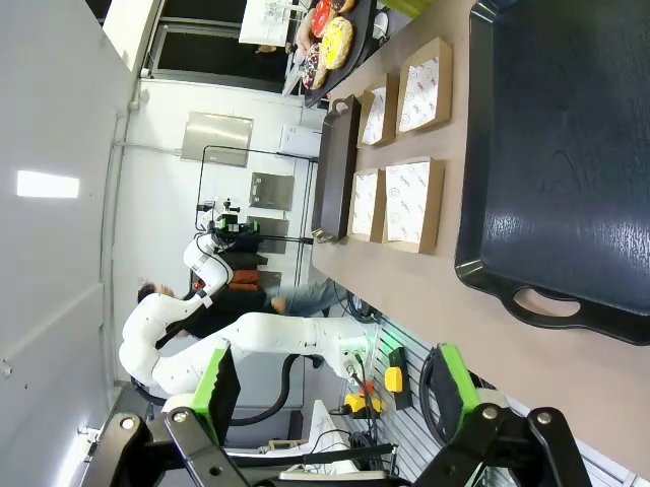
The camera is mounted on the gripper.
how about the spot at pixel (46, 276), is it farther than 5 m from the camera
Write 1 for yes and 0 for no. 0
the spot at pixel (160, 185) further than 2 m from cam
Write 1 for yes and 0 for no. 1
Depth to the spot at pixel (53, 322), please. Answer in meters. Round it. 2.4 m.
Depth of the spot at pixel (229, 121) from the viewer in meters? Round it. 4.2 m.
How far is the spot at pixel (471, 435) from where the picture was taken in meters? Round it. 0.1 m.
Checking: how far is the spot at pixel (64, 361) from my camera right now in meters? Round it. 2.6 m.
Give an estimate of the distance between the spot at pixel (160, 185) and the spot at pixel (471, 435). Answer in meters. Round it. 4.4 m.
